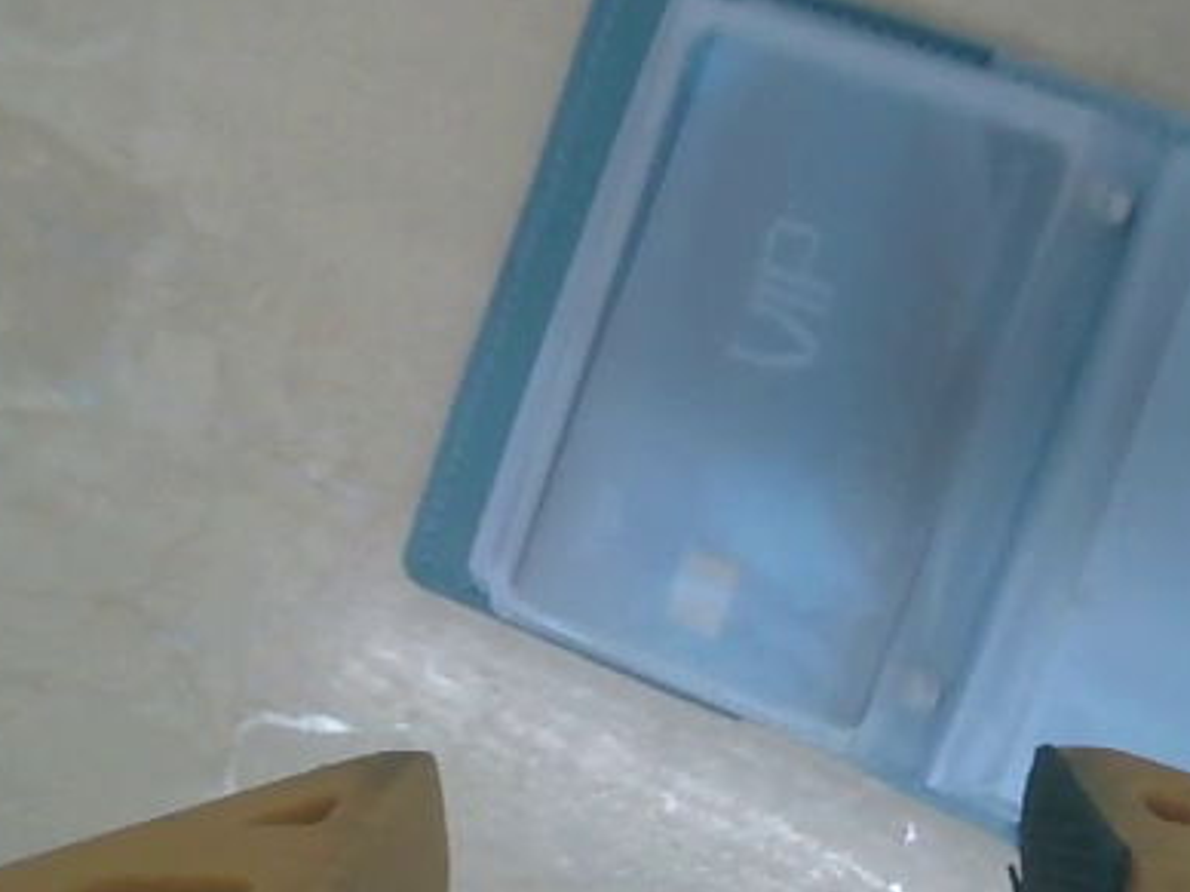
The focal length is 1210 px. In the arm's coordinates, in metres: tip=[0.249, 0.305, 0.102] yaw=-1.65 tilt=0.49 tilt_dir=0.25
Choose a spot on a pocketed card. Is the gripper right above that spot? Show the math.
Pocketed card: at (786, 366)
Where the gripper would land: (840, 605)
Error right in the picture ≈ -0.008 m
Error up in the picture ≈ 0.034 m
Picture right, in the arm's axes = (cos(yaw), sin(yaw)) = (cos(-1.65), sin(-1.65)) = (-0.079, -0.997)
Picture up, in the arm's axes = (-sin(yaw), cos(yaw)) = (0.997, -0.079)
Move = error right · picture right + error up · picture up = -0.008 · (-0.079, -0.997) + 0.034 · (0.997, -0.079) = (0.035, 0.005) m
Target = tip + move = (0.249, 0.305) + (0.035, 0.005) = (0.284, 0.310) m
Distance to move = √(0.035² + 0.005²) = 0.035 m
Lined up (within 0.02 m)? 0.035 ≥ 0.02, so no
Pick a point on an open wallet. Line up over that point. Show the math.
Open wallet: at (1108, 458)
Where the gripper would land: (840, 605)
Error right in the picture ≈ 0.036 m
Error up in the picture ≈ 0.022 m
Picture right, in the arm's axes = (cos(yaw), sin(yaw)) = (cos(-1.65), sin(-1.65)) = (-0.079, -0.997)
Picture up, in the arm's axes = (-sin(yaw), cos(yaw)) = (0.997, -0.079)
Move = error right · picture right + error up · picture up = 0.036 · (-0.079, -0.997) + 0.022 · (0.997, -0.079) = (0.019, -0.038) m
Target = tip + move = (0.249, 0.305) + (0.019, -0.038) = (0.268, 0.267) m
Distance to move = √(0.019² + (-0.038)²) = 0.042 m
Lined up already (within 0.02 m)? 0.042 ≥ 0.02, so no
